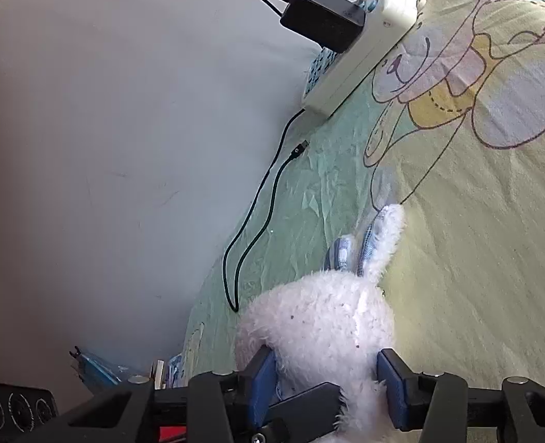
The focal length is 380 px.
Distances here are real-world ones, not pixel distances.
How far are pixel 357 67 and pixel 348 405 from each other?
30.2 centimetres

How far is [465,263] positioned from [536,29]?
128 mm

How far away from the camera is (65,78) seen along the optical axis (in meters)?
0.49

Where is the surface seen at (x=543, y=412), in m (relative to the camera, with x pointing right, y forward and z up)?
(0.060, 0.062, -0.042)

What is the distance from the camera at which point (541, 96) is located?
130mm

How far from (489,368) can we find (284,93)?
0.46m

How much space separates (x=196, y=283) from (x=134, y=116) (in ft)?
1.22

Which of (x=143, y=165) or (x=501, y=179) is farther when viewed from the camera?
(x=143, y=165)

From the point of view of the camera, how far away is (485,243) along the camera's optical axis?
0.446 feet

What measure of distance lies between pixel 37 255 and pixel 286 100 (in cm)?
64.9

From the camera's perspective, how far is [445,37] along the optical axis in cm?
22.8

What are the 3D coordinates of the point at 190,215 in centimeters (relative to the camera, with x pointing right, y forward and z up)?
(-14.3, 65.7, 1.1)

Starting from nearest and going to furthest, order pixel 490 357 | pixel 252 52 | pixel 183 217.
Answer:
pixel 490 357 < pixel 252 52 < pixel 183 217

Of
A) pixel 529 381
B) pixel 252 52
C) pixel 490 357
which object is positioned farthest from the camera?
pixel 252 52

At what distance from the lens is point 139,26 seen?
1.462ft

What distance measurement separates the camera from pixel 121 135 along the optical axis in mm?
558

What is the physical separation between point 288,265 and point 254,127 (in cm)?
26.7

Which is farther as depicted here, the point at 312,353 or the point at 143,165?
the point at 143,165

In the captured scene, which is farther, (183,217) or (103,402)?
(183,217)

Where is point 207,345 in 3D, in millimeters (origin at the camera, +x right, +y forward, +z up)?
(-100, 541, -179)

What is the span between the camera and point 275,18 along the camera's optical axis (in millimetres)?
434

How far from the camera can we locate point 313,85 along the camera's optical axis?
38.2 cm

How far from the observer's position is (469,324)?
0.13m
